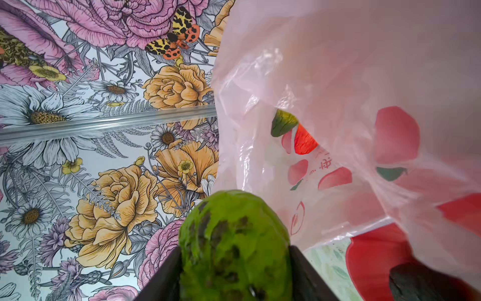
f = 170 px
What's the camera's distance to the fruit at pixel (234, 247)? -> 7.2 cm
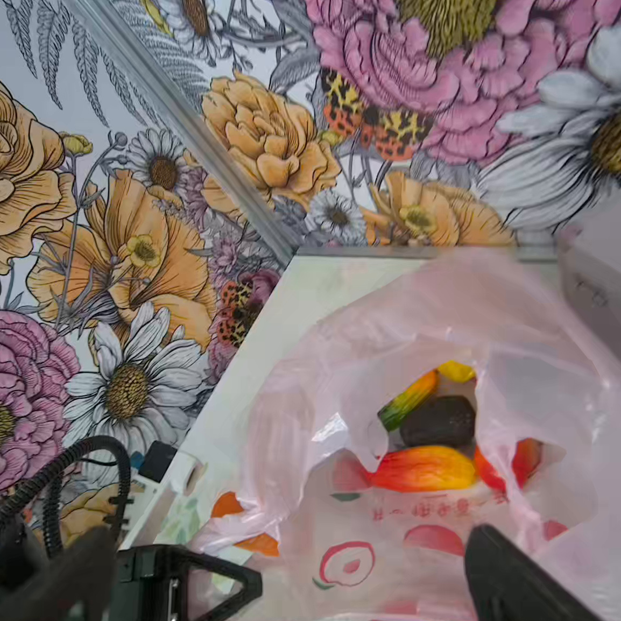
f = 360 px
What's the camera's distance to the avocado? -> 39.8 cm
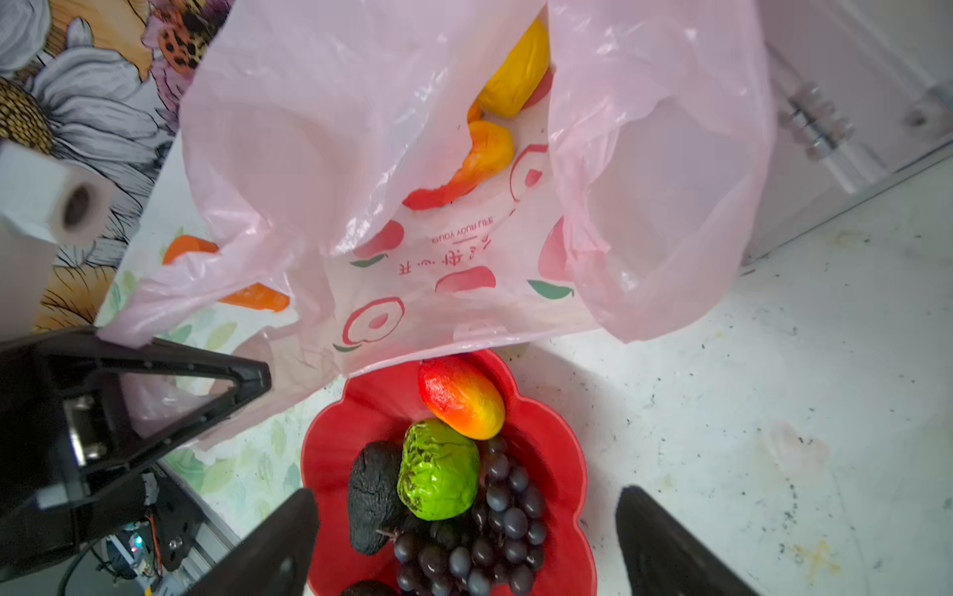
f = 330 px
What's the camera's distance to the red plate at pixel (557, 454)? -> 25.6 cm
